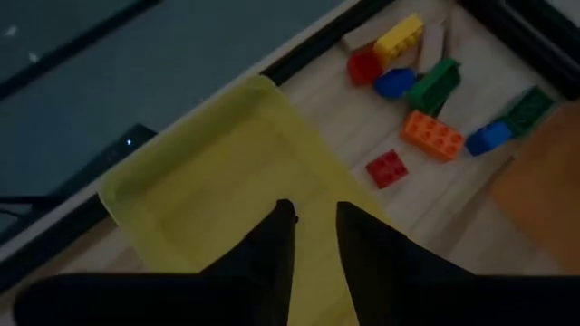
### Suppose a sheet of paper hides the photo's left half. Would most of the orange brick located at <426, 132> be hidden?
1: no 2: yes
1

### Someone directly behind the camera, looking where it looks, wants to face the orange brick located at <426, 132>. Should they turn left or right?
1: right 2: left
1

